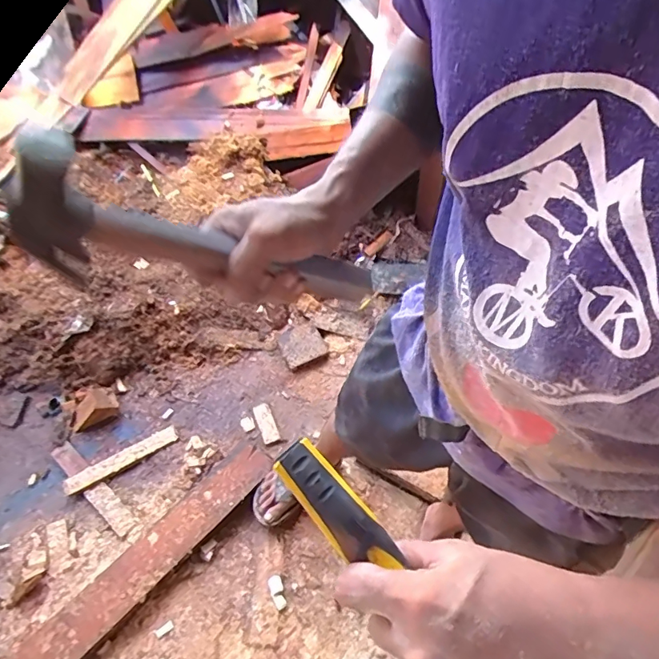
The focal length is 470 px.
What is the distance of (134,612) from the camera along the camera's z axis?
106.6 cm

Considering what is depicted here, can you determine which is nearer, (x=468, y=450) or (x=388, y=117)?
(x=388, y=117)

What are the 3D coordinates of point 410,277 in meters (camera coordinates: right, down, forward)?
(0.259, -0.166, 1.494)

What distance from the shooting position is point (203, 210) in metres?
1.533

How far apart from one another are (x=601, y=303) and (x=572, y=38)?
0.379 feet

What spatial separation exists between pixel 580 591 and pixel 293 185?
4.898ft

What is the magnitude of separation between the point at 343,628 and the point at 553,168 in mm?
1101

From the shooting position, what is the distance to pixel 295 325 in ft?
4.793

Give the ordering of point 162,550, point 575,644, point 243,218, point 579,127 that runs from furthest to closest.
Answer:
point 162,550 > point 243,218 > point 575,644 > point 579,127

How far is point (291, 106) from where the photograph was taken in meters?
1.660

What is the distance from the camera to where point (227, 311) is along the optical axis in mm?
1454

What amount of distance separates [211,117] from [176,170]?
0.246 m

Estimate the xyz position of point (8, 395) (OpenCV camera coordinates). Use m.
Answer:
(-0.973, 0.202, 1.428)

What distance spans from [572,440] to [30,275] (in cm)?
166.2

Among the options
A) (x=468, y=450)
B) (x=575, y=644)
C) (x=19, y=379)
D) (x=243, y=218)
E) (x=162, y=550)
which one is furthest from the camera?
(x=19, y=379)

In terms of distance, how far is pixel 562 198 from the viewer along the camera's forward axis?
22.7 cm

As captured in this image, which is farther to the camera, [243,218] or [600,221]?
[243,218]

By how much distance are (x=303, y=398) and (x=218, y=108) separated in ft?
3.534

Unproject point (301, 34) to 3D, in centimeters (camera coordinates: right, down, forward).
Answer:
(-10.3, -109.1, 173.2)

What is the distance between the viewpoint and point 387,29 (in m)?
1.506

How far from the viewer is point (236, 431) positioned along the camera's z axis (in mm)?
1321

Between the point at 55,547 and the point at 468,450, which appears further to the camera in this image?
the point at 55,547

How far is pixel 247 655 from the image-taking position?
3.311 ft
